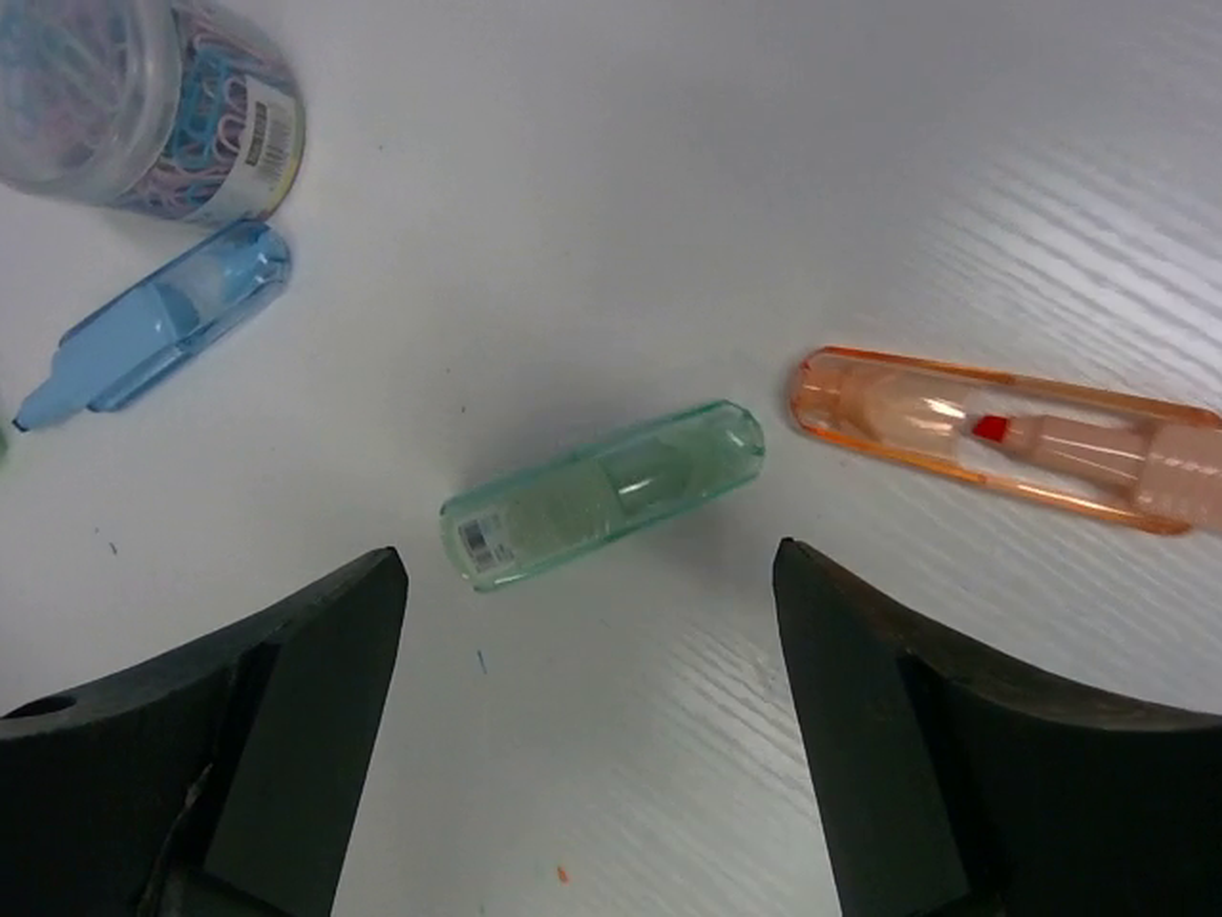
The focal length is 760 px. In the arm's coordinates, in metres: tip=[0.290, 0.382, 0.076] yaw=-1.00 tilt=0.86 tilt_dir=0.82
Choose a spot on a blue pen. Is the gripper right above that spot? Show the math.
Blue pen: pixel (146, 333)
Spot straight below the gripper: (637, 535)
Gap right in the picture ≈ -0.143 m
Gap up in the picture ≈ 0.056 m
Picture right, in the arm's axes = (cos(yaw), sin(yaw)) = (cos(-1.00), sin(-1.00)) = (0.540, -0.841)
Picture up, in the arm's axes = (-sin(yaw), cos(yaw)) = (0.841, 0.540)
Move = gap right * picture right + gap up * picture up = -0.143 * (0.540, -0.841) + 0.056 * (0.841, 0.540) = (-0.030, 0.151) m
Target = tip + move = (0.290, 0.382) + (-0.030, 0.151) = (0.260, 0.533) m
Length of the move = sqrt((-0.030)^2 + 0.151^2) = 0.154 m
Lined up (within 0.02 m)? 0.154 >= 0.02, so no
